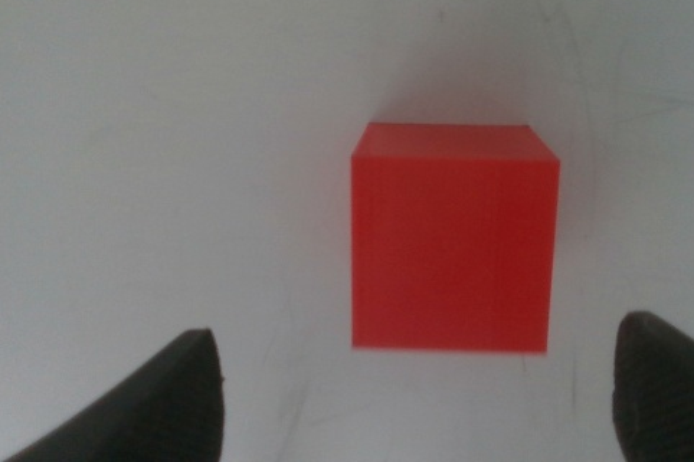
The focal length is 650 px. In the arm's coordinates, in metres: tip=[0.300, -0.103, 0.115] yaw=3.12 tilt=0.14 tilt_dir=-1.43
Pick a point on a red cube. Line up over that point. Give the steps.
Red cube: at (452, 182)
Going straight down, the gripper lands at: (427, 283)
Error right in the image ~ 0.006 m
Error up in the image ~ 0.025 m
Image right, in the arm's axes = (cos(yaw), sin(yaw)) = (cos(3.12), sin(3.12)) = (-1.000, 0.022)
Image up, in the arm's axes = (-sin(yaw), cos(yaw)) = (-0.022, -1.000)
Move = error right * image right + error up * image up = 0.006 * (-1.000, 0.022) + 0.025 * (-0.022, -1.000) = (-0.007, -0.025) m
Target = tip + move = (0.300, -0.103) + (-0.007, -0.025) = (0.293, -0.128) m
Length of the move = sqrt((-0.007)**2 + (-0.025)**2) = 0.026 m
Already lined up (within 0.02 m)? 0.026 >= 0.02, so no
